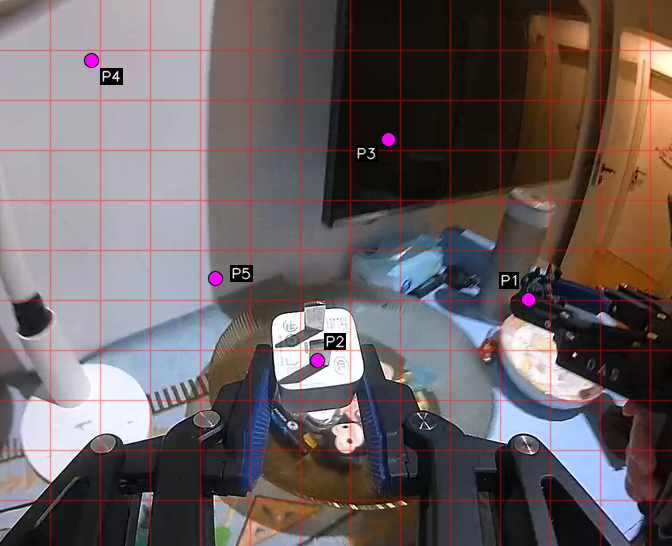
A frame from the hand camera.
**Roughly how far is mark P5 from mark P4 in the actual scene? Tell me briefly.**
Between mark P5 and mark P4, the distance is 0.292 metres.

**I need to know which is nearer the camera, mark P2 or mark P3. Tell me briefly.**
Of mark P2 and mark P3, the lower depth value goes to mark P2.

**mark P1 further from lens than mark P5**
No

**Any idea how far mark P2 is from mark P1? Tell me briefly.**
As the crow flies, mark P2 to mark P1 is 0.173 metres.

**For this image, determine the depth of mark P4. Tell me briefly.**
The camera is separated from mark P4 by 0.203 metres.

